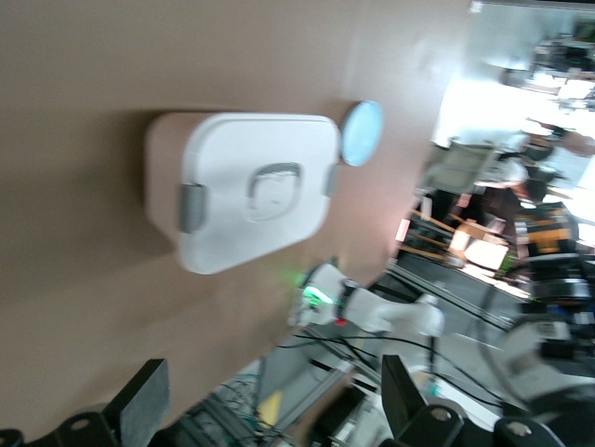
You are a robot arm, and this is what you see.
How far should the fingers shift up or down, in the wrist frame, to be in line with the box at (246, 187)? Answer: Should be 88 millimeters up.
gripper has to go right for the box at (246, 187)? Answer: No
Distance from the jaw tips to the box at (246, 187) along the approach axis? Answer: Roughly 371 millimeters.
